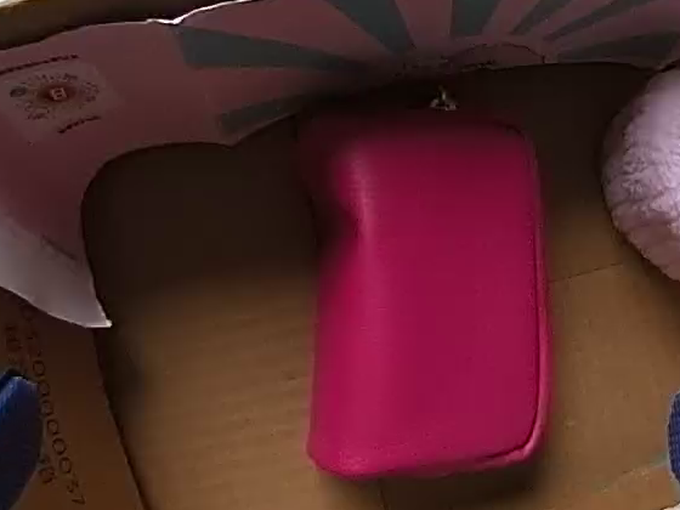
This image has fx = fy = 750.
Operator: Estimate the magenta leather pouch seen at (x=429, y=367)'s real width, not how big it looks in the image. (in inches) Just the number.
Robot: 2.4
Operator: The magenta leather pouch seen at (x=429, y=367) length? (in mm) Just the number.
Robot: 98
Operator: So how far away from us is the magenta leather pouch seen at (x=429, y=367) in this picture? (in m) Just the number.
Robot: 0.187
